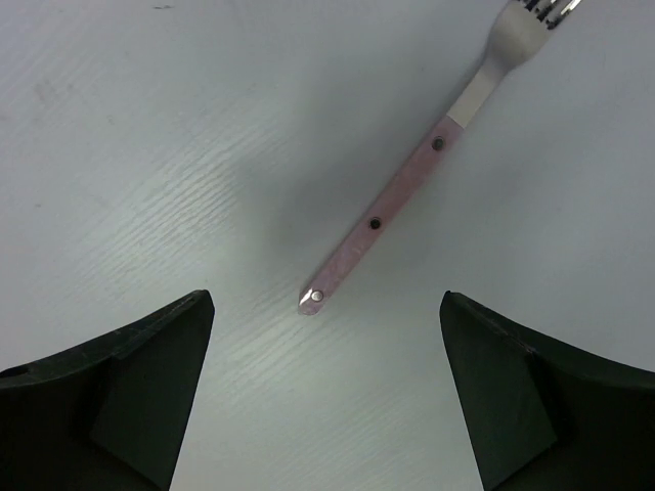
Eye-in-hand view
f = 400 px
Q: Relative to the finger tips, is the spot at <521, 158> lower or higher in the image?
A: higher
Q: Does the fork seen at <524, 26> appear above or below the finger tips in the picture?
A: above
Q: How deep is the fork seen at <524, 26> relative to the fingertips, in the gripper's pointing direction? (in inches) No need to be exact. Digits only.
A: 5
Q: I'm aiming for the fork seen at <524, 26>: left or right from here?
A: right
